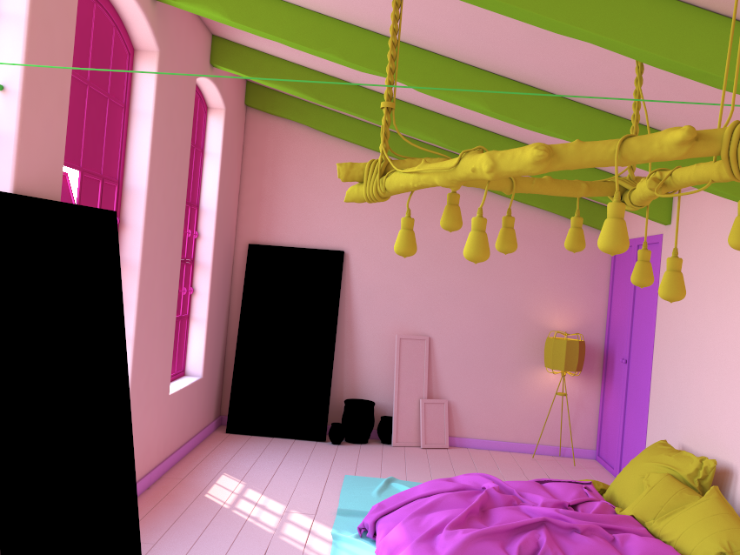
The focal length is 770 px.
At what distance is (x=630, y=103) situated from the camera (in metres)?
5.12

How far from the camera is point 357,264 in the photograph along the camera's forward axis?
9.22 meters

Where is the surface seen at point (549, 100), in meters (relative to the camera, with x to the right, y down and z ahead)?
(1.27, -1.26, 5.48)

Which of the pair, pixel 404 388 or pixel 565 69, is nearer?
pixel 565 69

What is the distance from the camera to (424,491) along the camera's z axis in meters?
5.88

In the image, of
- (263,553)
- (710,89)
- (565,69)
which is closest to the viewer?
(710,89)

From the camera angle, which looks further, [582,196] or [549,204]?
[549,204]

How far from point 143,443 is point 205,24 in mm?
3796

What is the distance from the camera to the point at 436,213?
9.19 m

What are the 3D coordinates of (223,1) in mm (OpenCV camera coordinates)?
(-1064, -2000, 5552)

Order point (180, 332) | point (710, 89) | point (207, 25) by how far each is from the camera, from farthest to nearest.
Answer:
point (180, 332), point (207, 25), point (710, 89)

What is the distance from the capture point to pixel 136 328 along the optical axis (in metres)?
5.93

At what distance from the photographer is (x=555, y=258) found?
360 inches

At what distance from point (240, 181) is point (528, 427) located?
4.52 metres

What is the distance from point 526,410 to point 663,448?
2995 mm

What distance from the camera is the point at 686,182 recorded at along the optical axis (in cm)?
285

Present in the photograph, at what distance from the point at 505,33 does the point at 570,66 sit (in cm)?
49

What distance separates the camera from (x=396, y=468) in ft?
25.9

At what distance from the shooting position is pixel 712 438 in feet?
19.6

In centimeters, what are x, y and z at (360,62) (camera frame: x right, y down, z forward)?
(-7, -155, 552)

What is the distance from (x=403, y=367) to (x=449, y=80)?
430 centimetres

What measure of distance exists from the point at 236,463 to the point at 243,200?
3.24 m

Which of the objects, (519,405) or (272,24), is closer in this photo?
(272,24)
